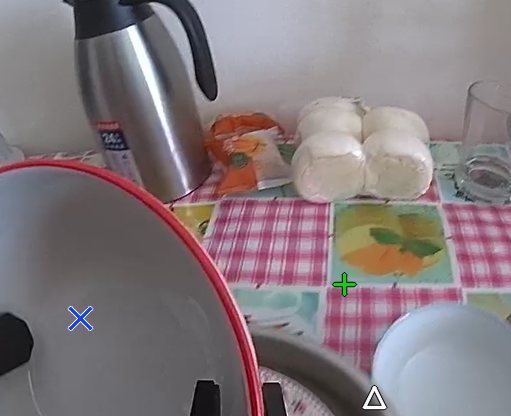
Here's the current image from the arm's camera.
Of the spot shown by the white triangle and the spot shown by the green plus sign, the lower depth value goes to the spot shown by the white triangle.
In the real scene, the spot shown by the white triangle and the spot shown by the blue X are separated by 183 mm, point to point.
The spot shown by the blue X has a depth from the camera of 136 mm.
